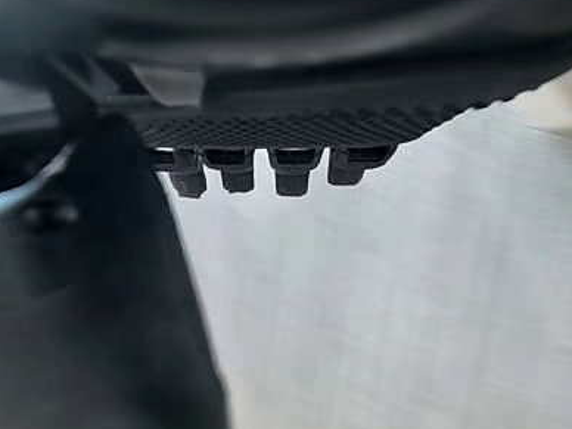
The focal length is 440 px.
If you stretched a string from the spot at (302,317) straight to the spot at (286,246), how long would it be? Give it in meters.
Answer: 0.133
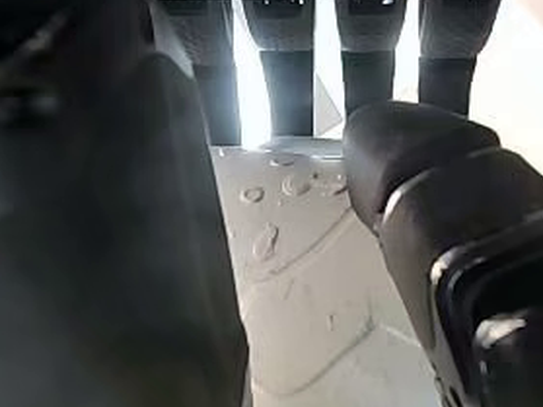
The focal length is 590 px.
If you stretched a string from the spot at (491,300) straight to the spot at (351,333), how long would it be? Give it in meters.
Answer: 0.028
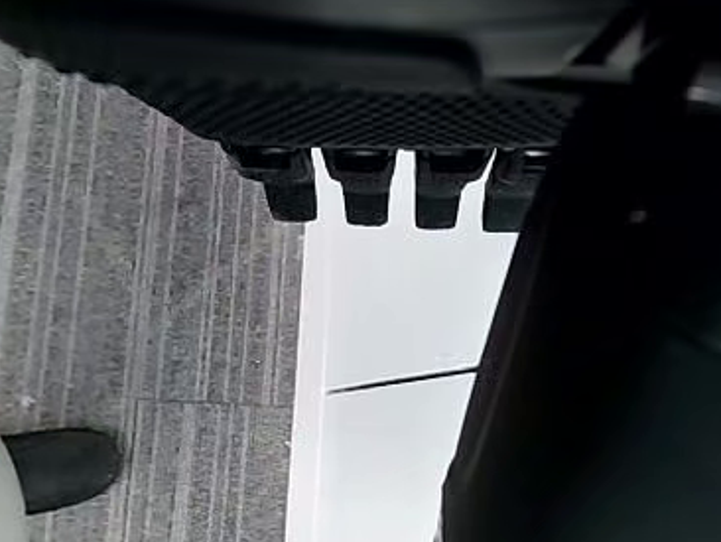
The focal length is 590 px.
If you stretched a string from the spot at (217,241) straight to the spot at (79,310), how long would it be? Give it in meters.
Answer: 0.145
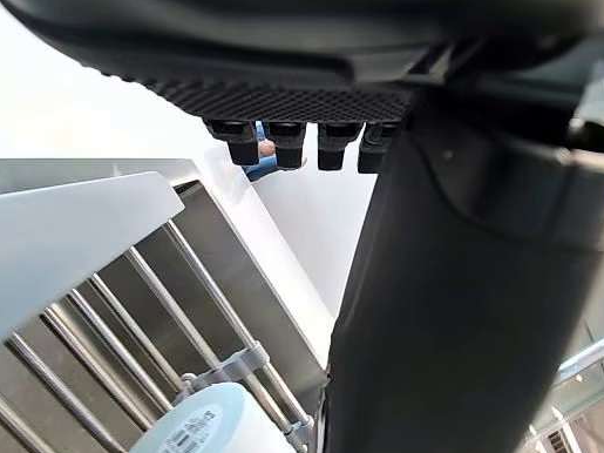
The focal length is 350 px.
If you stretched a string from the spot at (184,441) straight to the spot at (346,432), how long would it be? Give it in meters.
Answer: 0.141
